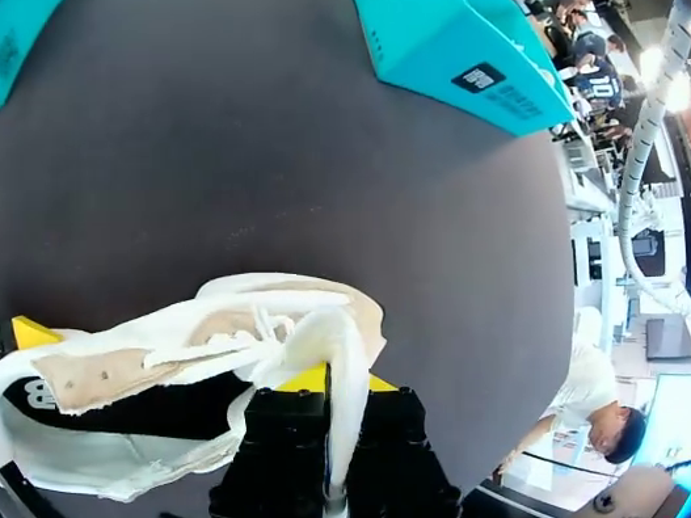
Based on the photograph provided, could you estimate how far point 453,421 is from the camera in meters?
0.294

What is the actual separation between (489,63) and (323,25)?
18.9 cm

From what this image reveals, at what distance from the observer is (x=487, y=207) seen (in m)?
0.340

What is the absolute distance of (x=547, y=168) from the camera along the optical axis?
509 mm

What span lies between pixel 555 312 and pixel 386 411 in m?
0.616

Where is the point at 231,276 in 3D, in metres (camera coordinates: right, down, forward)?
(-0.080, 0.012, 0.182)

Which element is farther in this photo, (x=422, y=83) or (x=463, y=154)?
(x=463, y=154)

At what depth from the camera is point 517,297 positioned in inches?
14.80

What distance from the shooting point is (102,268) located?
13.5 cm

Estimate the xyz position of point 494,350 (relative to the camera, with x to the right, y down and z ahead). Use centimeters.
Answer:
(21.6, 13.1, 34.0)

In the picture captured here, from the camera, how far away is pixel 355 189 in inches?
9.31

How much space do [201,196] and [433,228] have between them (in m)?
0.224

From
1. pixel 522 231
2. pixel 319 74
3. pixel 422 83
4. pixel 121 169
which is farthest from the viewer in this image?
pixel 522 231

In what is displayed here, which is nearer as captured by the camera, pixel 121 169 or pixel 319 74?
pixel 121 169

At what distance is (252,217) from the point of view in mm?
192

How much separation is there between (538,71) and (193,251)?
0.403 meters

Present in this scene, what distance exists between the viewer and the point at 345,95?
0.237m
